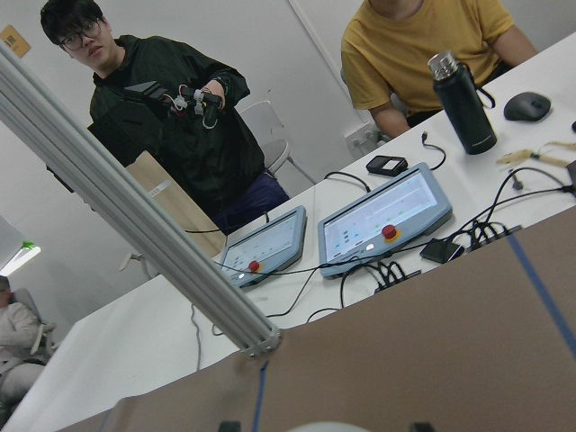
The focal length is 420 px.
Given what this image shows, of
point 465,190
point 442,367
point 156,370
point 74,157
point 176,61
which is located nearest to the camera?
point 442,367

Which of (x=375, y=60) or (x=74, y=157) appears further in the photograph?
(x=375, y=60)

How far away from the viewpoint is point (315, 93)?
238.3cm

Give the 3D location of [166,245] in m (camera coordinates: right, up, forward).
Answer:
(-0.165, -0.041, 0.559)

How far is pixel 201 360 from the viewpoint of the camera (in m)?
0.967

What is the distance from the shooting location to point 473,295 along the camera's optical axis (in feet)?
1.700

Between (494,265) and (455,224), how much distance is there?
266 mm

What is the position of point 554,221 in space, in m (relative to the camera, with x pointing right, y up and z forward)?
(0.336, -0.009, 0.525)

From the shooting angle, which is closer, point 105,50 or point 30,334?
point 105,50

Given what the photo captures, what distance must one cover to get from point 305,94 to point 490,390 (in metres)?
2.155

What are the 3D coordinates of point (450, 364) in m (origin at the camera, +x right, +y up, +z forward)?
(0.182, -0.169, 0.469)

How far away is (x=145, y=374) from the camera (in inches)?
42.29

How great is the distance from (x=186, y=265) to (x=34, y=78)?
0.952 feet

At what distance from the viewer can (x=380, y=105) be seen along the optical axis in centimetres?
151.2

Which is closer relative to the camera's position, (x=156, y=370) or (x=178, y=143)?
(x=156, y=370)

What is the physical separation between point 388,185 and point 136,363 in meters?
0.831

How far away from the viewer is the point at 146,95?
1.119 meters

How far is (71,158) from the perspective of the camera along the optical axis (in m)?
0.502

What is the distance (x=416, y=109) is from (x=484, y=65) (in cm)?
26.3

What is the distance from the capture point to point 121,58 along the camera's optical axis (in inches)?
57.06

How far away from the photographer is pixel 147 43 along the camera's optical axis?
1474 mm

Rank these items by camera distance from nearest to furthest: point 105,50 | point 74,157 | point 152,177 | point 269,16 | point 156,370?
point 74,157 < point 156,370 < point 152,177 < point 105,50 < point 269,16

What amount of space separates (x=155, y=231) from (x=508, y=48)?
132.8cm
